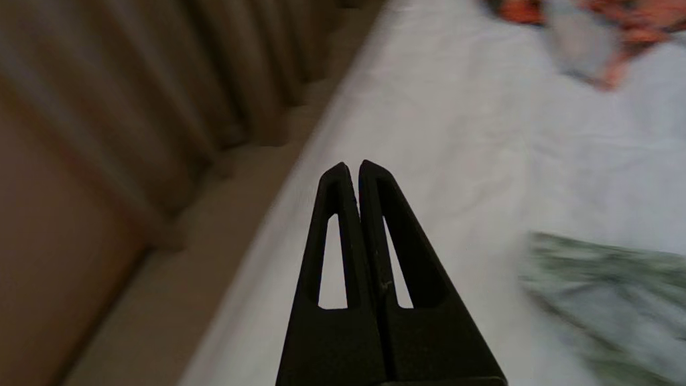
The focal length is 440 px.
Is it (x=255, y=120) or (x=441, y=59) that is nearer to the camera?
(x=441, y=59)

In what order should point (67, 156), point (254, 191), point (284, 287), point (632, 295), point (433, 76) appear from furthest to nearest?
point (254, 191) > point (67, 156) > point (433, 76) > point (284, 287) > point (632, 295)

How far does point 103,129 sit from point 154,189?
0.281m

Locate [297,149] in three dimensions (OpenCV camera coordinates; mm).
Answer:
(-177, -164, 1617)

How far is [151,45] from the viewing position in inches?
45.61

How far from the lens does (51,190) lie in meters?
1.040

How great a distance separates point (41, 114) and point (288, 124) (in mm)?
898

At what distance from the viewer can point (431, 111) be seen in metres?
0.763

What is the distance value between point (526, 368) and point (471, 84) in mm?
484

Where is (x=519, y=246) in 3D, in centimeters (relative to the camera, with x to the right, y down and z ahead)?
(23.8, 7.2, 59.9)

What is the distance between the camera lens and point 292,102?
5.645 feet

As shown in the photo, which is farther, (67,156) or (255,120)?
(255,120)

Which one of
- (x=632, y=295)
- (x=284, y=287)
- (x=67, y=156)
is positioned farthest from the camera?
(x=67, y=156)

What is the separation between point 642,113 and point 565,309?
37.8cm

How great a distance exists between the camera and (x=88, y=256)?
1195 millimetres

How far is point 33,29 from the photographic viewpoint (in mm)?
883

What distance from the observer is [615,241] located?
0.584m

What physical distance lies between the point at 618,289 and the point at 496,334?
0.475ft

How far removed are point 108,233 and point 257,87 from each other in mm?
660

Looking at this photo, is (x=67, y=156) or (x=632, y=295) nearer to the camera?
(x=632, y=295)

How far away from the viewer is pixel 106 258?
1.259m

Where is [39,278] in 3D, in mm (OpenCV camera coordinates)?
(-790, 222, 1061)

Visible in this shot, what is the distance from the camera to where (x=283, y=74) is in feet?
5.098
